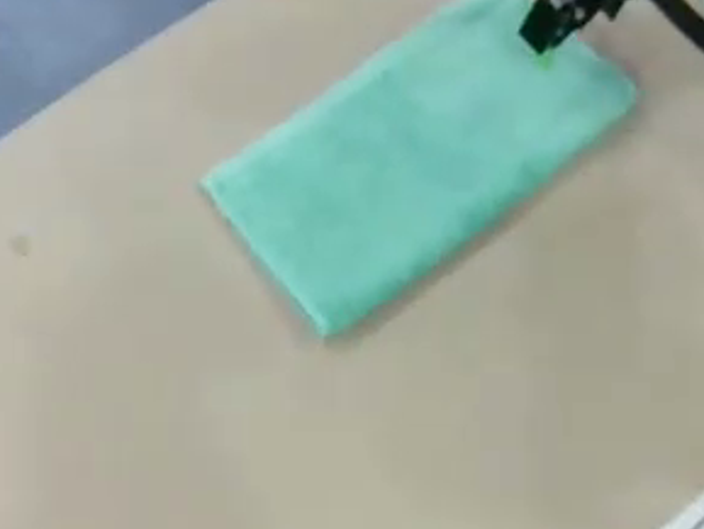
Give me the depth of the point at (512, 503). Write numbers in words.
=> sixty-five centimetres
Can you measure the point at (656, 13) to the point at (242, 276)? Write numbers in words.
=> forty-seven centimetres
How far does the camera sit from the point at (656, 13)? Write numbers in words.
=> eighty centimetres
